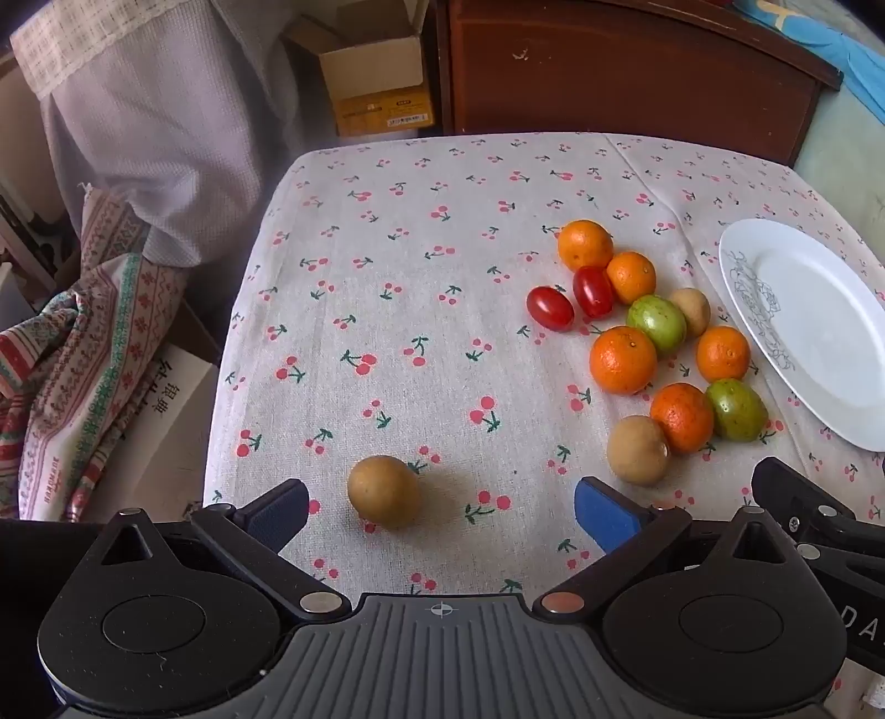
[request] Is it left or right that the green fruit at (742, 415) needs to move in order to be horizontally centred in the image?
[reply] Left
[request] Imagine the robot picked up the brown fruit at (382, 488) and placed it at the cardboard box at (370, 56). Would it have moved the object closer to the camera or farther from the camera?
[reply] Farther
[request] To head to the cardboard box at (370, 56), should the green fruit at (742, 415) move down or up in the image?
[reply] Up
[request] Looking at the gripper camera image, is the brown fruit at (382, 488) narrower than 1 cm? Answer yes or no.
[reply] No
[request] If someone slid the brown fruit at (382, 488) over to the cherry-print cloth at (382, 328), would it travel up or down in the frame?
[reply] Up
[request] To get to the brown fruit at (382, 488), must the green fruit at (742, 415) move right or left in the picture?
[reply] Left
